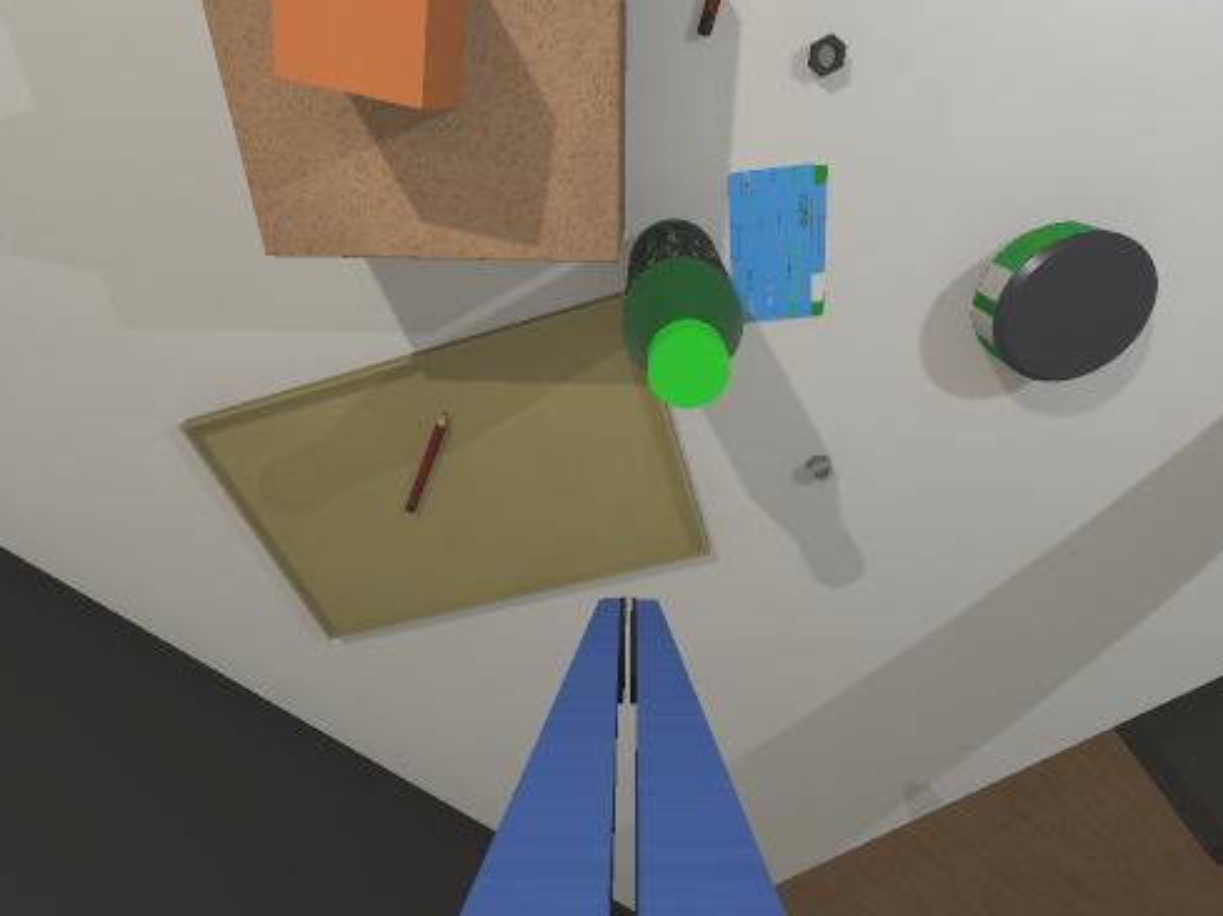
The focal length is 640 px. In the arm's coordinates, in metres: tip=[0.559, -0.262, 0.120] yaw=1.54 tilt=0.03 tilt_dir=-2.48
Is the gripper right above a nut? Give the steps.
Nut: pixel (839, 56)
Going straight down, the gripper lands at: (638, 360)
Offset right in the picture ≈ 0.095 m
Offset up in the picture ≈ 0.118 m
Picture right, in the arm's axes = (cos(yaw), sin(yaw)) = (cos(1.54), sin(1.54)) = (0.031, 1.000)
Picture up, in the arm's axes = (-sin(yaw), cos(yaw)) = (-1.000, 0.031)
Move = offset right × picture right + offset up × picture up = 0.095 × (0.031, 1.000) + 0.118 × (-1.000, 0.031) = (-0.115, 0.099) m
New position = tip + move = (0.559, -0.262) + (-0.115, 0.099) = (0.444, -0.163) m
Distance to move = √((-0.115)² + 0.099²) = 0.152 m
Lined up (within 0.02 m)? 0.152 ≥ 0.02, so no
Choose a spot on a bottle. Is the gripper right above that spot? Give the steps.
Bottle: pixel (686, 304)
Going straight down, the gripper lands at: (638, 360)
Offset right in the picture ≈ 0.018 m
Offset up in the picture ≈ 0.029 m
Picture right, in the arm's axes = (cos(yaw), sin(yaw)) = (cos(1.54), sin(1.54)) = (0.031, 1.000)
Picture up, in the arm's axes = (-sin(yaw), cos(yaw)) = (-1.000, 0.031)
Move = offset right × picture right + offset up × picture up = 0.018 × (0.031, 1.000) + 0.029 × (-1.000, 0.031) = (-0.028, 0.019) m
New position = tip + move = (0.559, -0.262) + (-0.028, 0.019) = (0.531, -0.243) m
Distance to move = √((-0.028)² + 0.019²) = 0.034 m
Lined up (within 0.02 m)? 0.034 ≥ 0.02, so no
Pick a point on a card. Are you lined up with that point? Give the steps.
Card: pixel (779, 241)
Going straight down, the gripper lands at: (638, 360)
Offset right in the picture ≈ 0.078 m
Offset up in the picture ≈ 0.027 m
Picture right, in the arm's axes = (cos(yaw), sin(yaw)) = (cos(1.54), sin(1.54)) = (0.031, 1.000)
Picture up, in the arm's axes = (-sin(yaw), cos(yaw)) = (-1.000, 0.031)
Move = offset right × picture right + offset up × picture up = 0.078 × (0.031, 1.000) + 0.027 × (-1.000, 0.031) = (-0.025, 0.079) m
New position = tip + move = (0.559, -0.262) + (-0.025, 0.079) = (0.534, -0.183) m
Distance to move = √((-0.025)² + 0.079²) = 0.083 m
Lined up (within 0.02 m)? 0.083 ≥ 0.02, so no
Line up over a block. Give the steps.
Block: pixel (366, 6)
Going straight down, the gripper lands at: (638, 360)
Offset right in the picture ≈ -0.089 m
Offset up in the picture ≈ 0.123 m
Picture right, in the arm's axes = (cos(yaw), sin(yaw)) = (cos(1.54), sin(1.54)) = (0.031, 1.000)
Picture up, in the arm's axes = (-sin(yaw), cos(yaw)) = (-1.000, 0.031)
Move = offset right × picture right + offset up × picture up = -0.089 × (0.031, 1.000) + 0.123 × (-1.000, 0.031) = (-0.126, -0.085) m
New position = tip + move = (0.559, -0.262) + (-0.126, -0.085) = (0.433, -0.347) m
Distance to move = √((-0.126)² + (-0.085)²) = 0.152 m
Lined up already (within 0.02 m)? 0.152 ≥ 0.02, so no
